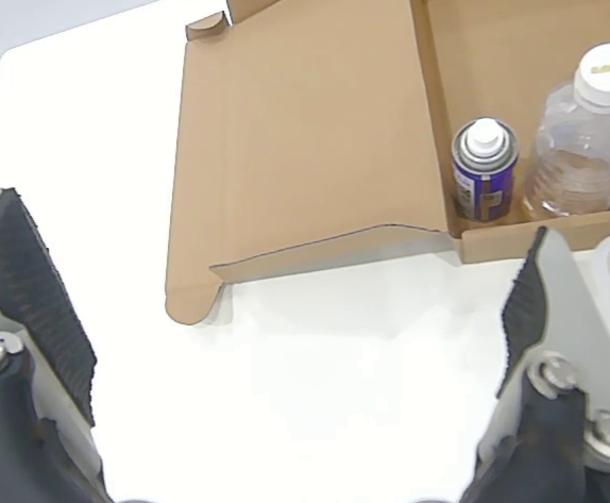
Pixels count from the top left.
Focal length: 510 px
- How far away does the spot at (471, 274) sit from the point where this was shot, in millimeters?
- 415 millimeters
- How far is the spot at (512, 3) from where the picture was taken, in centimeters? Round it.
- 48 centimeters
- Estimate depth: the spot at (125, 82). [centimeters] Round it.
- 60 centimeters
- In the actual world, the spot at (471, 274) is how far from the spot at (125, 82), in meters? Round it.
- 0.46 meters
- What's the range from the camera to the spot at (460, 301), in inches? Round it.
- 16 inches
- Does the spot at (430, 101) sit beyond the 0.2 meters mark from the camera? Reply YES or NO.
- YES
